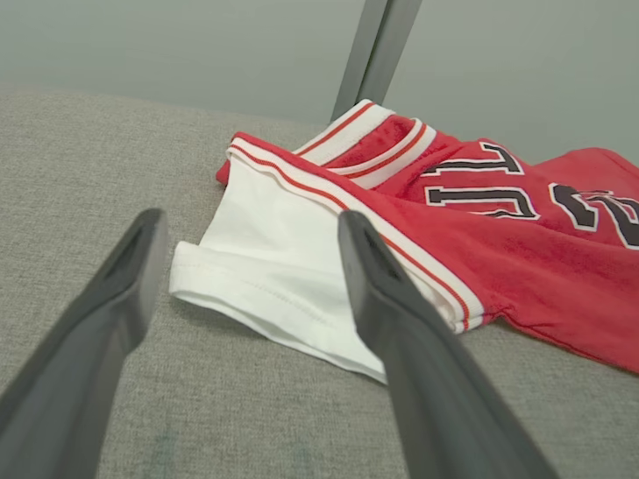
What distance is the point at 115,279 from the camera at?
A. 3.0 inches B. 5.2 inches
A
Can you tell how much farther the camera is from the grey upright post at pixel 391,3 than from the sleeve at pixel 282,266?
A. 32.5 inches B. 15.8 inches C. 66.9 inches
B
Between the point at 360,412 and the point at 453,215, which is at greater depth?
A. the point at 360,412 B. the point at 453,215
B
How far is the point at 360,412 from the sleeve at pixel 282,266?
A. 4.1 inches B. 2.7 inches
B
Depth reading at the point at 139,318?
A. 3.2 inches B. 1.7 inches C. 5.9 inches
A
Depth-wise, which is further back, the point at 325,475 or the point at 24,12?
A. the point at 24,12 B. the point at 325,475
A
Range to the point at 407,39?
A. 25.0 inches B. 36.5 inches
A
